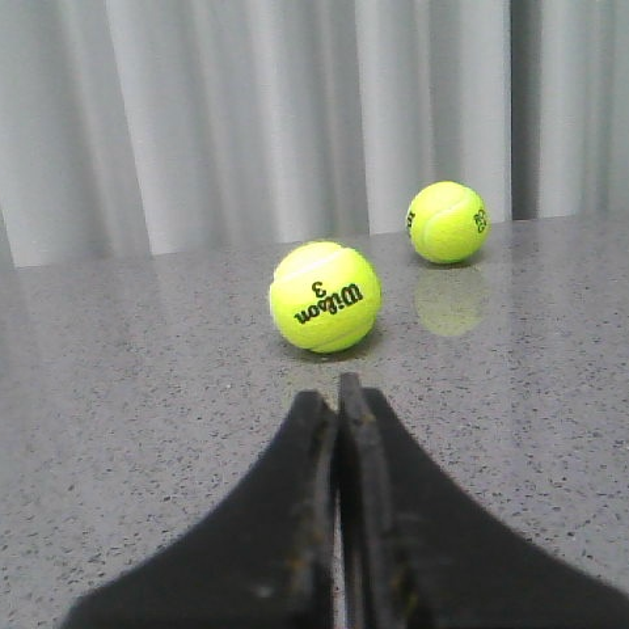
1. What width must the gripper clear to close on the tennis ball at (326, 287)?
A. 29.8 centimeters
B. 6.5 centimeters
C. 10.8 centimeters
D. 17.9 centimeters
B. 6.5 centimeters
